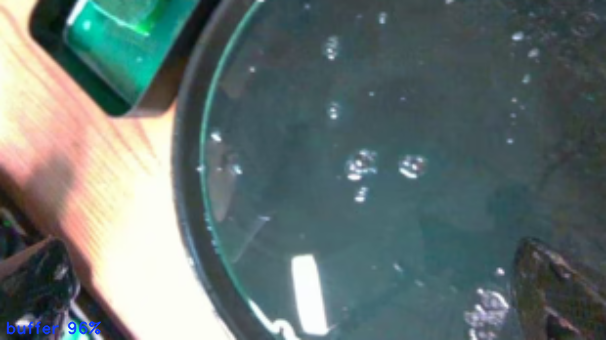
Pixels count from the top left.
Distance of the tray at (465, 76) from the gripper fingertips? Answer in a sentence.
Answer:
The tray at (465, 76) lies roughly 222 mm from the fingertips.
